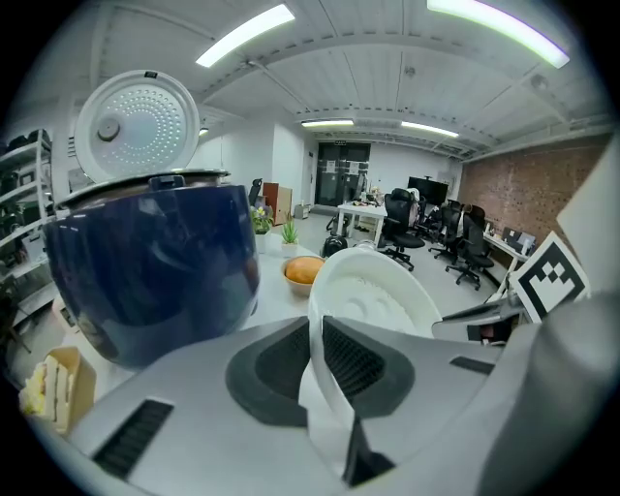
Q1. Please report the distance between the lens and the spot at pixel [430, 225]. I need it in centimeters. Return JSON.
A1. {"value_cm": 328.7}

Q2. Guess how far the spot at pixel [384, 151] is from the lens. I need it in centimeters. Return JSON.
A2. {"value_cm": 384.4}

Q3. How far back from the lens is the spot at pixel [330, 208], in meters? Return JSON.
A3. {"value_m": 5.397}

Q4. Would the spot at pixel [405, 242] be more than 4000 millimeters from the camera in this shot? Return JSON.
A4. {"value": false}

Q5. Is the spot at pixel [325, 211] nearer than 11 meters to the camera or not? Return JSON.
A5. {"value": true}

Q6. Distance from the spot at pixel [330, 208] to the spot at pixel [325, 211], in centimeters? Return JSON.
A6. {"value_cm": 25.8}

